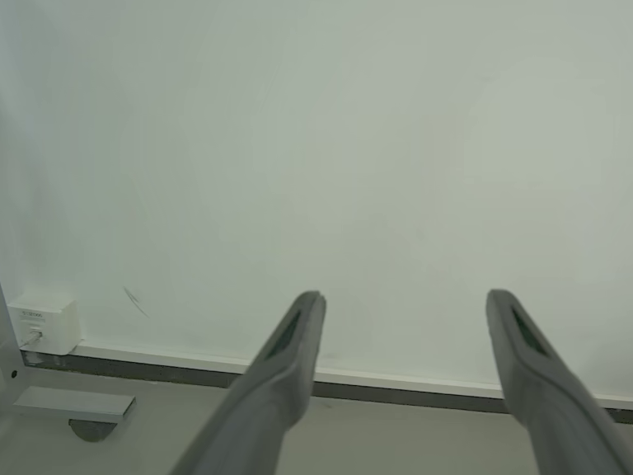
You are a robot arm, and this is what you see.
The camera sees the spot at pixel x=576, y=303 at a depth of 0.635 m.
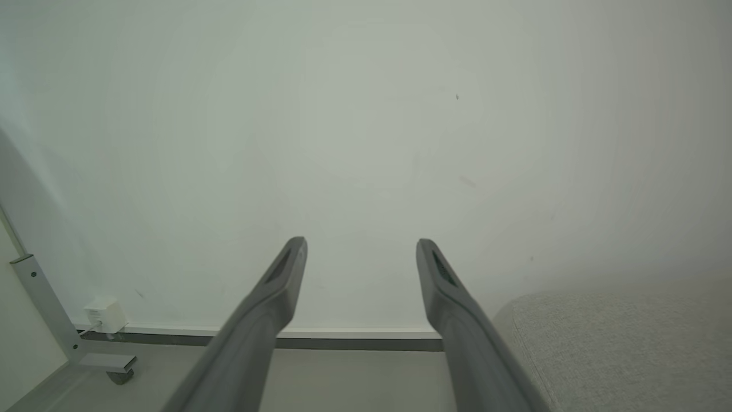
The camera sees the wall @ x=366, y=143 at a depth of 0.541 m.
